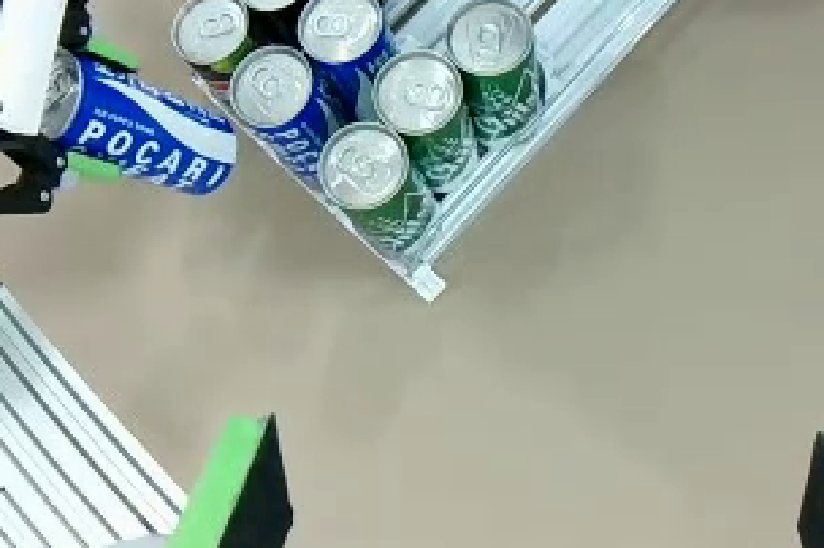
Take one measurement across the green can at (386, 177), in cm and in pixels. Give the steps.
Real span: about 4.5 cm
Edges: (348, 213), (408, 158)
Apparent span = sqrt((408 - 348)^2 + (213 - 158)^2) = 81 px
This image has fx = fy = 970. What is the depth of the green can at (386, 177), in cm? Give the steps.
Distance = focal length * real span / apparent span = 970 * 4.5 / 81 = 53.9 cm
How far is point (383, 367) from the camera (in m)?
0.65
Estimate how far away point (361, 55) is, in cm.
56.2
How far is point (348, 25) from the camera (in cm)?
56.7
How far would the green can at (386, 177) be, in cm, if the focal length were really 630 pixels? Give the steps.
Distance = focal length * real span / apparent span = 630 * 4.5 / 81 = 35.0 cm
